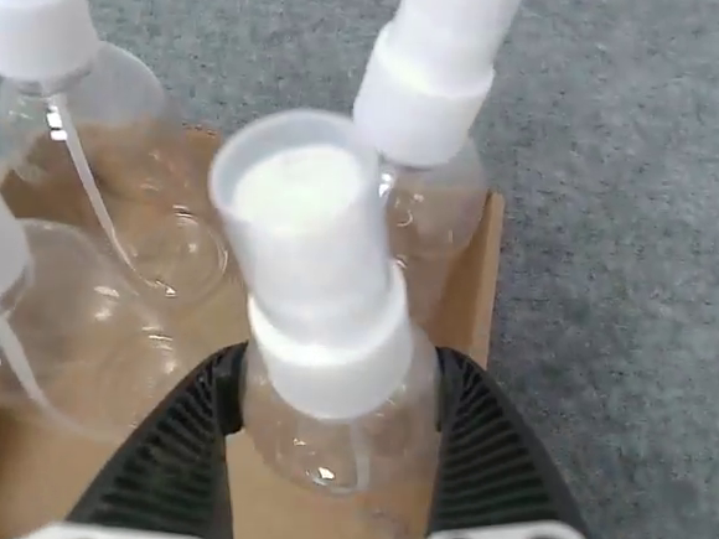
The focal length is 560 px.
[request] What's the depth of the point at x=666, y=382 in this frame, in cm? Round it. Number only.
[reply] 25
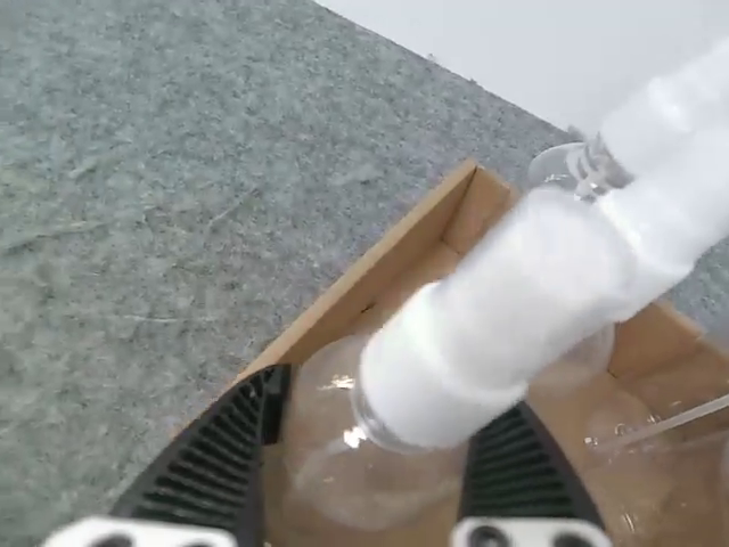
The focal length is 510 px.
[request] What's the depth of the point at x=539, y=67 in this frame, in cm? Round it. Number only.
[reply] 39
